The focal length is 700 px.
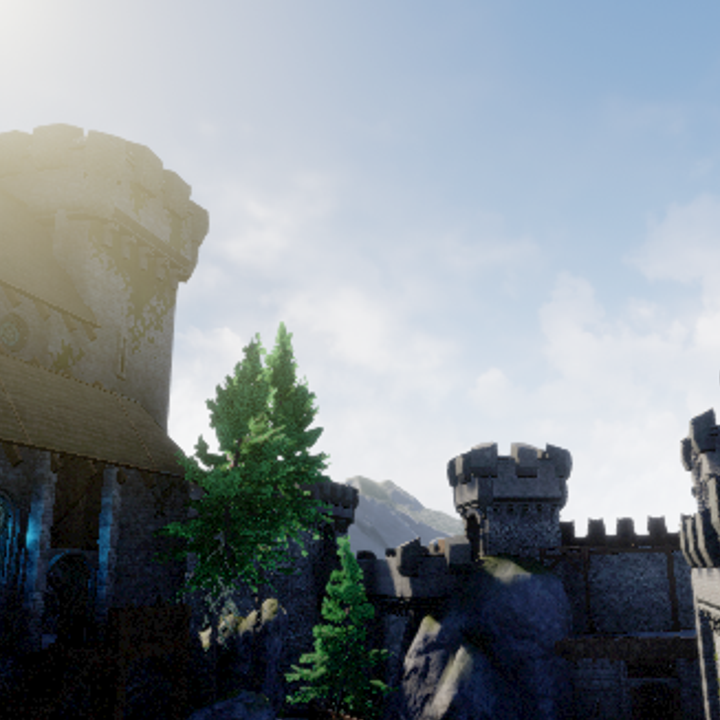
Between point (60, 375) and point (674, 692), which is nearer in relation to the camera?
point (60, 375)

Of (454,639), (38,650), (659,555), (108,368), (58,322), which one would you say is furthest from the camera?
(659,555)

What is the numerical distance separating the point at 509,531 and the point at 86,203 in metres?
29.1

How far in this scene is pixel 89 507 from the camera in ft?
81.3

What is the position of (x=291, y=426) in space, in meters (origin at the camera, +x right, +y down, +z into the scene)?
(-2.77, 3.03, 31.71)

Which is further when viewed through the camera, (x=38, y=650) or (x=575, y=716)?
(x=575, y=716)

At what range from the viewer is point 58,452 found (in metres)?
23.1

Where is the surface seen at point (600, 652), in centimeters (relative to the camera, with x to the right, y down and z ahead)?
(1304, 1593, 3568)

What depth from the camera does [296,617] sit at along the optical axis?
52996mm

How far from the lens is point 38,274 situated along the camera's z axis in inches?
1137

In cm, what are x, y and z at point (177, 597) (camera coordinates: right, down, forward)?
(-647, 881, 2660)

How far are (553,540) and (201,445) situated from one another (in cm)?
2498

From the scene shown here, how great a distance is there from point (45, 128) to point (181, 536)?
18137 millimetres

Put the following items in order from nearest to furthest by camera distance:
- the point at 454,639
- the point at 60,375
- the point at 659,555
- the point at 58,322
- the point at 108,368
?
1. the point at 60,375
2. the point at 58,322
3. the point at 108,368
4. the point at 454,639
5. the point at 659,555

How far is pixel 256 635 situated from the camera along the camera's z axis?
29643 millimetres

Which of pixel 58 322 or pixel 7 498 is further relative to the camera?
pixel 58 322

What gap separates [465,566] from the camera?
4115cm

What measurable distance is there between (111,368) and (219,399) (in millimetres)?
6409

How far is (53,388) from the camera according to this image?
2555cm

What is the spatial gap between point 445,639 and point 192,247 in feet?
81.7

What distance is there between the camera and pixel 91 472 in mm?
24159

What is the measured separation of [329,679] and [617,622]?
18.3 m

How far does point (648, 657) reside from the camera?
114ft
